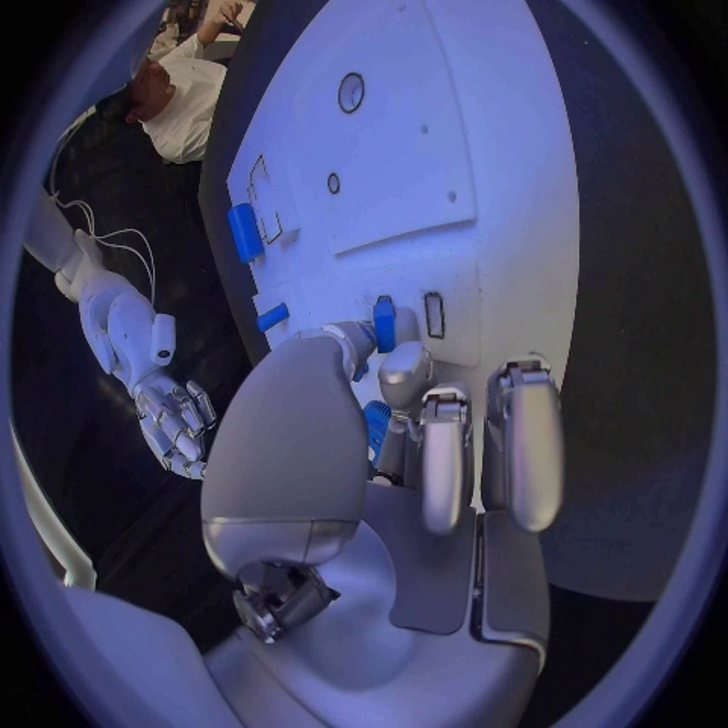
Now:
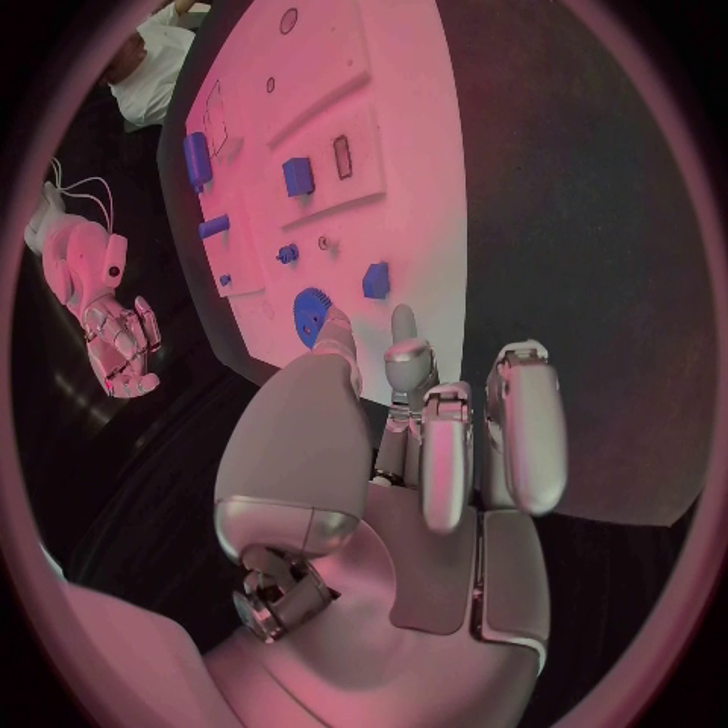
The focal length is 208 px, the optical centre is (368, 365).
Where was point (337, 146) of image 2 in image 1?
[428, 300]
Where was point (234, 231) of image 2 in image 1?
[293, 319]
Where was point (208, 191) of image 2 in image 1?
[260, 264]
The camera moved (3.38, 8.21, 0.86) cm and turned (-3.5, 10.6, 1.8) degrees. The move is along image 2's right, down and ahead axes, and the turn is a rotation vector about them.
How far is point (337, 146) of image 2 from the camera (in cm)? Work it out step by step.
Match in image 1: (428, 300)
Lens distortion: too large to triangulate
Depth by eye ~ 11.1 cm
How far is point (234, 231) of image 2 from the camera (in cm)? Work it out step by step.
Match in image 1: (293, 319)
Lens distortion: too large to triangulate
Depth by eye ~ 20.8 cm
